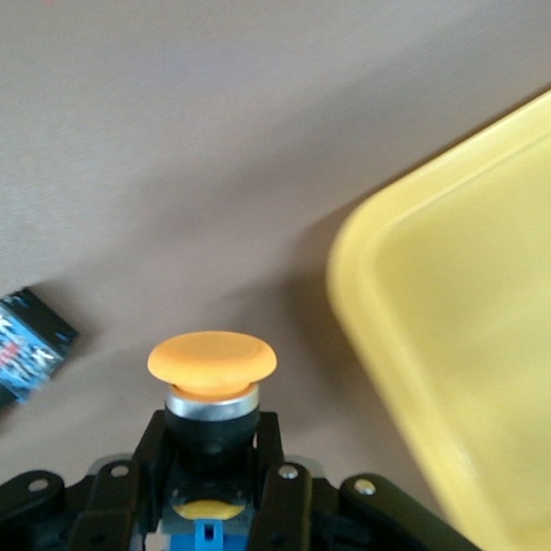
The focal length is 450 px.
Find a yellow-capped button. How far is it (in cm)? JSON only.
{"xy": [212, 366], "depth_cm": 12.5}
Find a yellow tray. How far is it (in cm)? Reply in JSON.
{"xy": [470, 274], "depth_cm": 21.2}
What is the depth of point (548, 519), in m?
0.25
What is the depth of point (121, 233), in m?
0.20
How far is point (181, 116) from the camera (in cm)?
18.7
